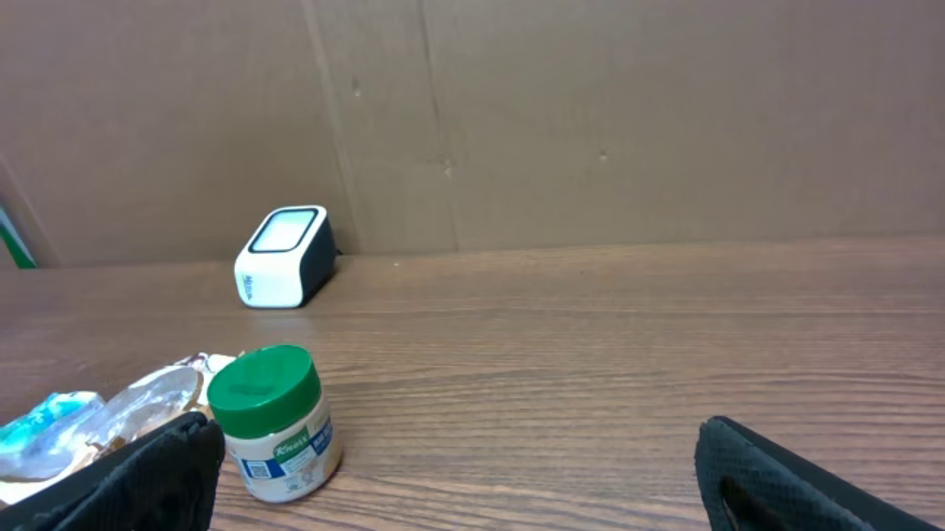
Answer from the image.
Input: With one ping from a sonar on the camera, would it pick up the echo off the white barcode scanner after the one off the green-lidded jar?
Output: yes
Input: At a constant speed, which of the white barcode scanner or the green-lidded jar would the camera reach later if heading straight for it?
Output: the white barcode scanner
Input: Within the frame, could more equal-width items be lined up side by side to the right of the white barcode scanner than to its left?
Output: yes
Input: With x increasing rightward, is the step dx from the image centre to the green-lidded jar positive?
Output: no
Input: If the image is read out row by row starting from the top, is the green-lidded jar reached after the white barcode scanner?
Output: yes
